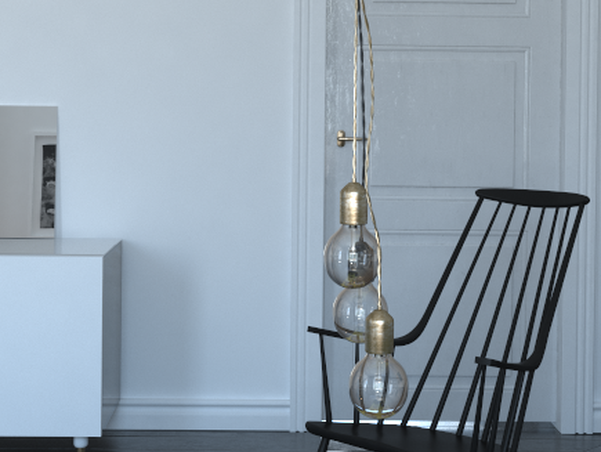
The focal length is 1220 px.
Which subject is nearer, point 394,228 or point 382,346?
point 382,346

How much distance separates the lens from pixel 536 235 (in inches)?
142

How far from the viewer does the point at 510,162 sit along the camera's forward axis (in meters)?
4.76

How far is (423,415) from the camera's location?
4.84m

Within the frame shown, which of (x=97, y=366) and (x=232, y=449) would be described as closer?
(x=97, y=366)

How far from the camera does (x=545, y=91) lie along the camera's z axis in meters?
4.73

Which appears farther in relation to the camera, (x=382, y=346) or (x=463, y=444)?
(x=463, y=444)

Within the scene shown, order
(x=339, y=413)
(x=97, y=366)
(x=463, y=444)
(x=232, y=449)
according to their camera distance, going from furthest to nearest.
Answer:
1. (x=339, y=413)
2. (x=232, y=449)
3. (x=97, y=366)
4. (x=463, y=444)

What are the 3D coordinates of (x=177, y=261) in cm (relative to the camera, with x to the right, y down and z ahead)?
(-47, 14, 470)

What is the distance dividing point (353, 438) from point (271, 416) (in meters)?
1.59

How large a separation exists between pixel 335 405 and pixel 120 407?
829mm

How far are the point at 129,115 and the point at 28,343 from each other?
991 mm

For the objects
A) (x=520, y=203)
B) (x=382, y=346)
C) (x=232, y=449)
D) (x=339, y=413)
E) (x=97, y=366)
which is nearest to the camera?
(x=382, y=346)

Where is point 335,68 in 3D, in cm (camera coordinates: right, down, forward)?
(13, -61, 470)

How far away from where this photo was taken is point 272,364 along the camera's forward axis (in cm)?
475

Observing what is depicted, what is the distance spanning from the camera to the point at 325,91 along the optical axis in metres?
4.63

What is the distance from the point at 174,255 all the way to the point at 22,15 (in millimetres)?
1086

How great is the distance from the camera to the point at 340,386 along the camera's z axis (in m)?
4.82

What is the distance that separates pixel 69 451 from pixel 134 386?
1.32ft

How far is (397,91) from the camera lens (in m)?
4.72

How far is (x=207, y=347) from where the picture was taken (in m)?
4.74

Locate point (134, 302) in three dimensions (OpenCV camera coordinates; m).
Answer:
(-0.64, 0.29, 4.71)

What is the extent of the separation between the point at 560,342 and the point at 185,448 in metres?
1.50
